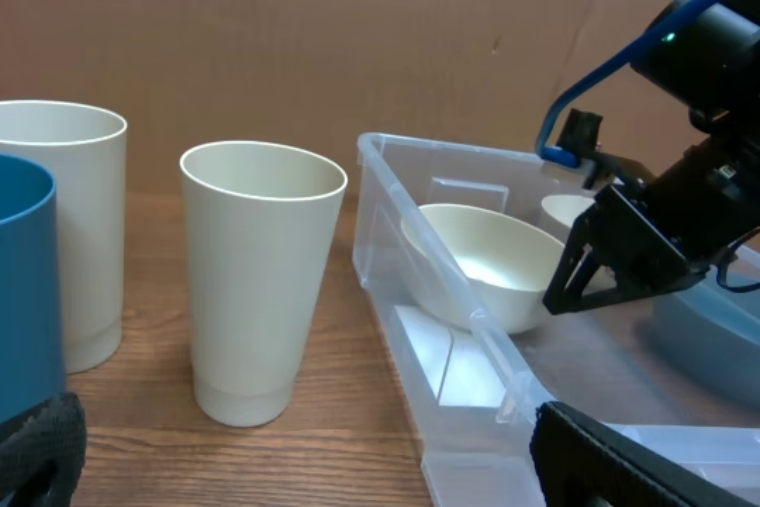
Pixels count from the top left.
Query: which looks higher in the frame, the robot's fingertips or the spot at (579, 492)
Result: The robot's fingertips
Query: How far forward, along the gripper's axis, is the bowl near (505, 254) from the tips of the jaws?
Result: 36.3 cm
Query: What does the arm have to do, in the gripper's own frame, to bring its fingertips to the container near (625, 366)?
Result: Right: 28.4 cm / down: 20.0 cm / forward: 25.4 cm
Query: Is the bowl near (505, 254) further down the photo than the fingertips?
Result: Nope
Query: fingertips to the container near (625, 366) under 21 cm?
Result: Nope
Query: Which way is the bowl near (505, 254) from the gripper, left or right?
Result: Right
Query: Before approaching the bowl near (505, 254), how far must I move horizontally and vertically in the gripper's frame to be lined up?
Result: Right: 20.4 cm / down: 13.9 cm
